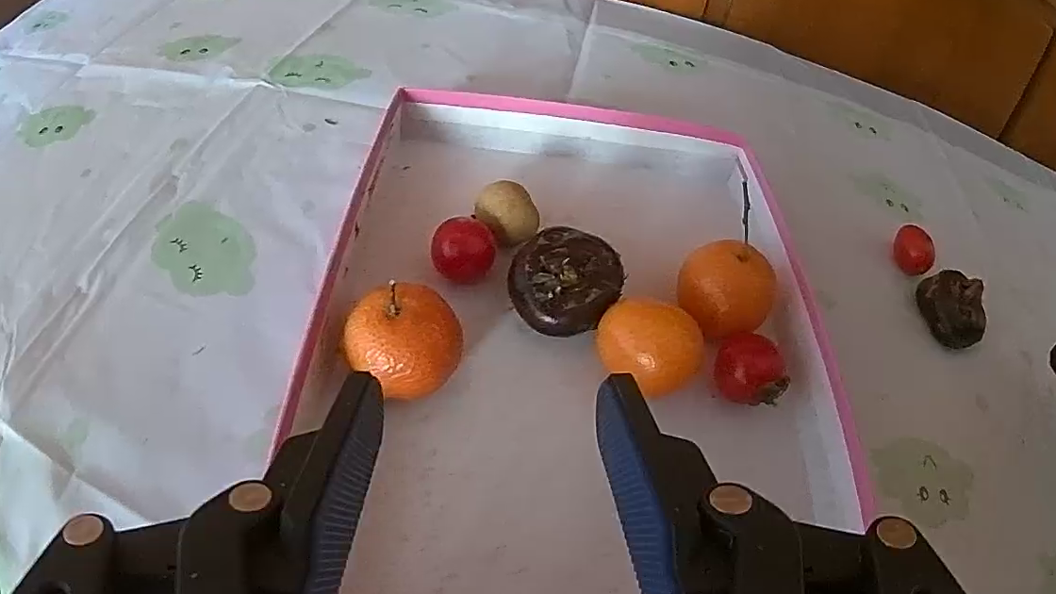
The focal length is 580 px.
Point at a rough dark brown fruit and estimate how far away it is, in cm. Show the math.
Pixel: (567, 275)
Edges: (528, 323), (598, 237)
Span in the image = sqrt((598 - 528)^2 + (323 - 237)^2) = 111 px
Real span ≈ 4.3 cm
Depth = focal length * real span / span in the image = 580 * 4.3 / 111 = 22.5 cm
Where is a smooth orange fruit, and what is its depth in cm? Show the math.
Pixel: (404, 335)
Edges: (362, 297), (445, 380)
Span in the image = sqrt((445 - 362)^2 + (380 - 297)^2) = 117 px
Real span ≈ 3.8 cm
Depth = focal length * real span / span in the image = 580 * 3.8 / 117 = 18.8 cm
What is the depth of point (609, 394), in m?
0.106
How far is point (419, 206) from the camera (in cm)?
26.4
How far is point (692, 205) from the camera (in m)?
0.284
